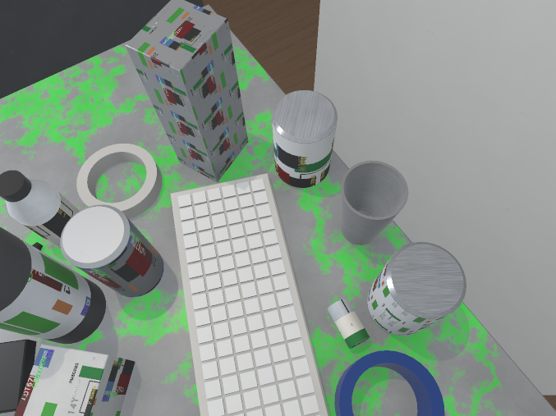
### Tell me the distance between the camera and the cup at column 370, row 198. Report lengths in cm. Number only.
49.1

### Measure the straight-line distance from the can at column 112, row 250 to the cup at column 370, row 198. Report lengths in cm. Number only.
29.5

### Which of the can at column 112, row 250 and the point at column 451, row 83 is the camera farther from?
point at column 451, row 83

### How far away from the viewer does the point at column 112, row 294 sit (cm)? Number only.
48.4

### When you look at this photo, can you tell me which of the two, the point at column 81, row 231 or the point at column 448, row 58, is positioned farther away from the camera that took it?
point at column 448, row 58

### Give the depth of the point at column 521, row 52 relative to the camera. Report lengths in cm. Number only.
52.3

